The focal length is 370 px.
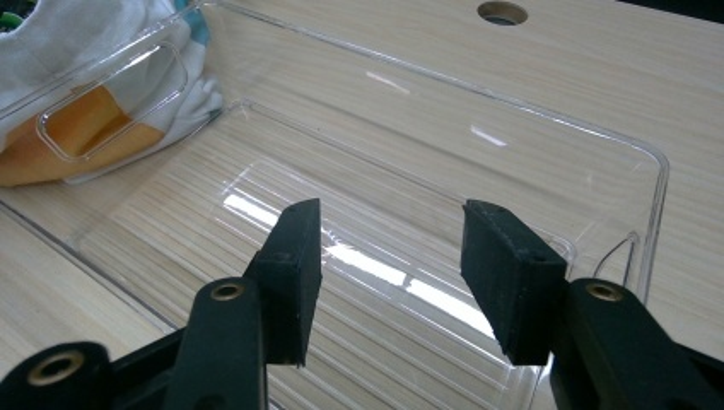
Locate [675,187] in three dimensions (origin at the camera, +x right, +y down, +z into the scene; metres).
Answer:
(0.202, -0.012, 0.235)

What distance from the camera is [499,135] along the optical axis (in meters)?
0.263

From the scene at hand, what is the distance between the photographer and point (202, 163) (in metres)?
0.250

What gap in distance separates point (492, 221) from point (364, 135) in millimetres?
185

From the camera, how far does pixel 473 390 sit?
0.547 ft

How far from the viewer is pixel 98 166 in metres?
0.234

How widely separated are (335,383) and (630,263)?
0.568 feet

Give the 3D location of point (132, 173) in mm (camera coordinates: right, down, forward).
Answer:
(-152, -22, 245)

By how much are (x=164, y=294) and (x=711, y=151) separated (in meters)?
0.359

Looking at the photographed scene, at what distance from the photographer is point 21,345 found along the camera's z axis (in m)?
0.181

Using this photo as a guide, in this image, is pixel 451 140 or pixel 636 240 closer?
pixel 636 240

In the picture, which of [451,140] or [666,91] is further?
[666,91]

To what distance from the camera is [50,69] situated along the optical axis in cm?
17.5

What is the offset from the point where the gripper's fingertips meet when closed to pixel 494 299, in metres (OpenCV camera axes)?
(0.022, 0.013, -0.028)

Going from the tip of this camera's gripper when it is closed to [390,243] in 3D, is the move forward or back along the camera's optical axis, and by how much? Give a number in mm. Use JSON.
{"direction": "forward", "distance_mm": 100}

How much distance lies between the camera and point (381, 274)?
0.660 feet

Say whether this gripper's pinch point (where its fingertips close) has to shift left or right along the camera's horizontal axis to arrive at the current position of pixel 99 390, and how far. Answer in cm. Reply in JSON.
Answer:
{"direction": "left", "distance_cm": 4.8}

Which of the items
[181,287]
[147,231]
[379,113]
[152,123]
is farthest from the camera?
[379,113]

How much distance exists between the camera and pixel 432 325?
18.5 cm

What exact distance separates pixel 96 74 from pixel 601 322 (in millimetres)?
240

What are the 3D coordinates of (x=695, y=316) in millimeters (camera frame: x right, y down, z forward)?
(171, 56, 187)

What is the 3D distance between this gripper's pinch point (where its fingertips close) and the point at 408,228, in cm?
10.8

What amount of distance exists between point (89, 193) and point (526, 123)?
0.989 feet

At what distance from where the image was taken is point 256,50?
0.327 meters

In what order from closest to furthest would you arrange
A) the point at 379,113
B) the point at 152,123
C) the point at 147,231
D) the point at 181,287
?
the point at 181,287 < the point at 147,231 < the point at 152,123 < the point at 379,113

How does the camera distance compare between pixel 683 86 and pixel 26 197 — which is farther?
pixel 683 86

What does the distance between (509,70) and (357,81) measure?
128mm
